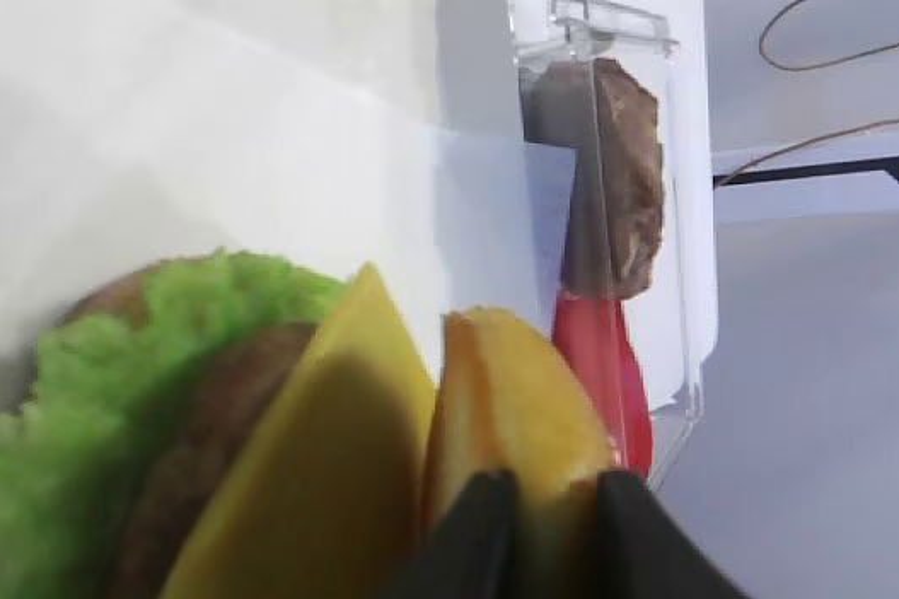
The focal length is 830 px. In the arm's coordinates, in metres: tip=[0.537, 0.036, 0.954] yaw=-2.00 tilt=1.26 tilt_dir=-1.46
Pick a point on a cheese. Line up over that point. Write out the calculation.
Cheese: at (309, 524)
Where the gripper would land: (294, 557)
Gap right in the picture: about 0.003 m
Gap up in the picture: about 0.006 m
Picture right, in the arm's axes = (cos(yaw), sin(yaw)) = (cos(-2.00), sin(-2.00)) = (-0.416, -0.909)
Picture up, in the arm's axes = (-sin(yaw), cos(yaw)) = (0.909, -0.416)
Move = gap right * picture right + gap up * picture up = 0.003 * (-0.416, -0.909) + 0.006 * (0.909, -0.416) = (0.004, -0.005) m
Target = tip + move = (0.537, 0.036) + (0.004, -0.005) = (0.541, 0.031) m
Distance to move = sqrt(0.004^2 + (-0.005)^2) = 0.006 m
Already lined up (within 0.02 m)? 0.006 < 0.02, so yes
